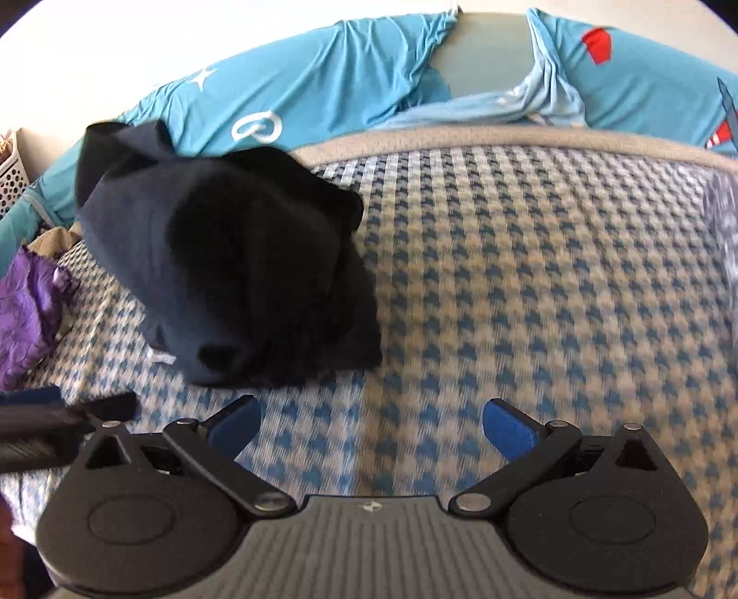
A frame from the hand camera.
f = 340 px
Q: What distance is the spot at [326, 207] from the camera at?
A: 8.3 in
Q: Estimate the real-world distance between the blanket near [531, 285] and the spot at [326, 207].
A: 6.3 in
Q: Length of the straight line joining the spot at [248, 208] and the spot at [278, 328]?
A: 2.6 in
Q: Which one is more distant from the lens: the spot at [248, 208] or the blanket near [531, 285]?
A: the blanket near [531, 285]
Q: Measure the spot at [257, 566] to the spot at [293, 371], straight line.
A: 6.9 in
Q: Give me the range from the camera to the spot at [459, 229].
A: 11.3 in
